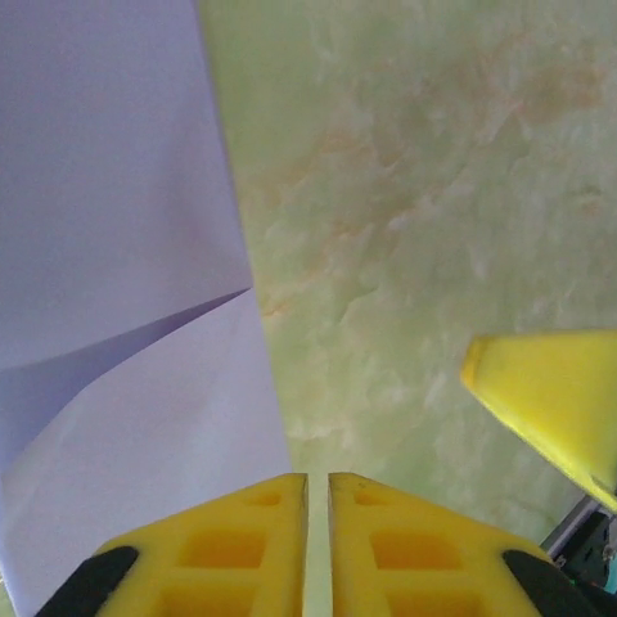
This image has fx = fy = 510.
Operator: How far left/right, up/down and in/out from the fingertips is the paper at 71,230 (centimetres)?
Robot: left 7 cm, up 2 cm, forward 6 cm
